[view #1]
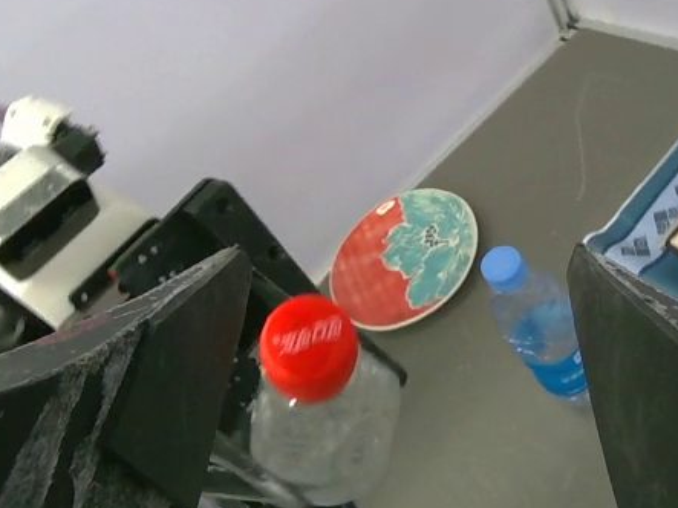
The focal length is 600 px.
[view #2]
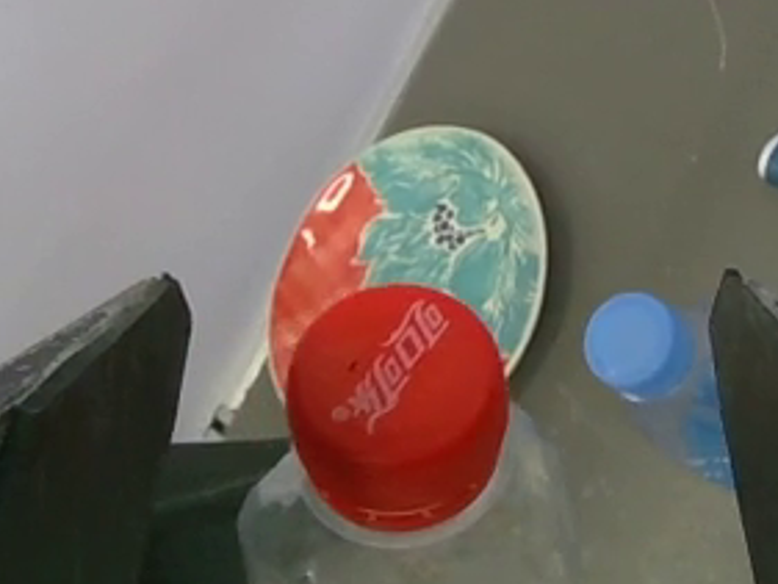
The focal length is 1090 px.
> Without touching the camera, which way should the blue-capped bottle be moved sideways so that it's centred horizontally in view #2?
Left
